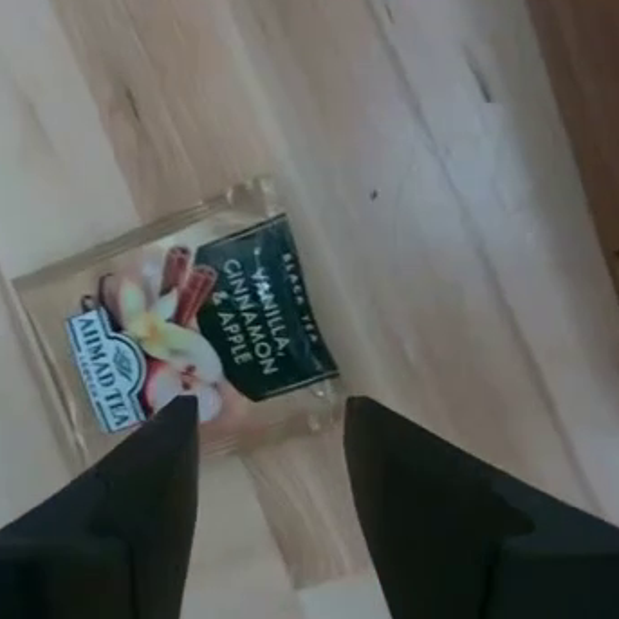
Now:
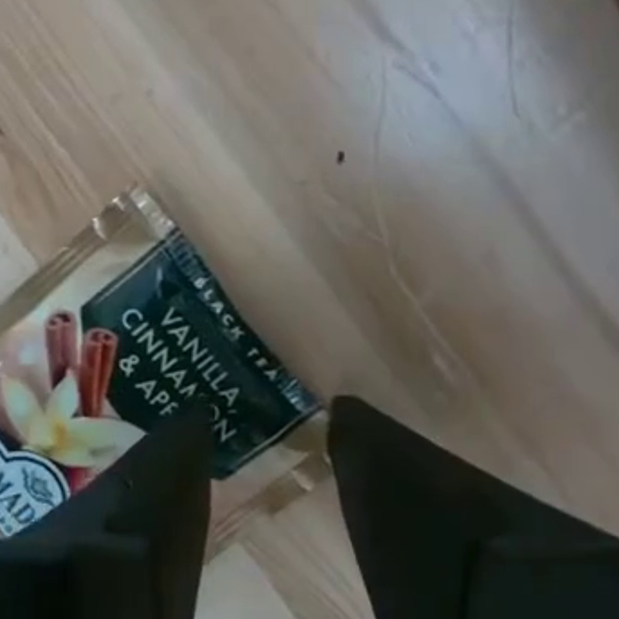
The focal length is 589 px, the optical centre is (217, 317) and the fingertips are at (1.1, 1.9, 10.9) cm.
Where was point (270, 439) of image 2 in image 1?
[298, 383]
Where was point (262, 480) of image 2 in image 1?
[285, 413]
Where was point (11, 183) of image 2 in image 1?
[135, 154]
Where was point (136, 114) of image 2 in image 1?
[240, 135]
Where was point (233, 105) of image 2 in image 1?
[308, 142]
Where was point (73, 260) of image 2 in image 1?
[202, 213]
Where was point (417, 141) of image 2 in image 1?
[426, 197]
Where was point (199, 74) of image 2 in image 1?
[291, 116]
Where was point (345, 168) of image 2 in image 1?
[375, 203]
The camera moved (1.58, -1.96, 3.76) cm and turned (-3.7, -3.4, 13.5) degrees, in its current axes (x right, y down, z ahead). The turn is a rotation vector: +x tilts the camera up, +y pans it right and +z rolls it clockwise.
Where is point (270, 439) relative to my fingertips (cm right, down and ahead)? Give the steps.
Same point in image 1: (298, 383)
Lens distortion: small
Corrected for the turn = (298, 383) rotated by (3.7, 3.4, -13.5) degrees = (342, 321)
Disparity in y = 321 - 439 = -118 px
Pixels from centre = 321 - 317 = 4 px
Depth = (focal length × move down - pixels from centre × move ahead) / disparity = (589 × (-1.96) - 4 × 3.76) / (-118) = (-1154.44 - 15.04) / (-118) = -1169.48 / (-118) = 9.9 cm
Right of the camera = (x - centre x) × depth / focal length = (270 - 217) × 9.9 / 589 = 0.9 cm
Down from the camera = (y - centre y) × depth / focal length = (439 - 317) × 9.9 / 589 = 2.1 cm
From the fingertips = (right, down, depth) - fingertips = (0.9, 2.1, 9.9) - (1.1, 1.9, 10.9) = (-0.2, 0.2, -1.0) cm
Would the fingertips close on that exact spot? yes
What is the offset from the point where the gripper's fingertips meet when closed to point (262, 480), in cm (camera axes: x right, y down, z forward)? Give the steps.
Same point in image 1: (285, 413)
Lens distortion: small
Corrected for the turn = (285, 413) rotated by (3.7, 3.4, -13.5) degrees = (336, 353)
Disparity in y = 353 - 480 = -127 px
Pixels from centre = 353 - 317 = 36 px
Depth = (focal length × move down - pixels from centre × move ahead) / disparity = (589 × (-1.96) - 36 × 3.76) / (-127) = (-1154.44 - 135.36) / (-127) = -1289.8 / (-127) = 10.2 cm
Right of the camera = (x - centre x) × depth / focal length = (262 - 217) × 10.2 / 589 = 0.8 cm
Down from the camera = (y - centre y) × depth / focal length = (480 - 317) × 10.2 / 589 = 2.8 cm
From the fingertips = (right, down, depth) - fingertips = (0.8, 2.8, 10.2) - (1.1, 1.9, 10.9) = (-0.3, 0.9, -0.7) cm
Would the fingertips close on that exact spot? yes
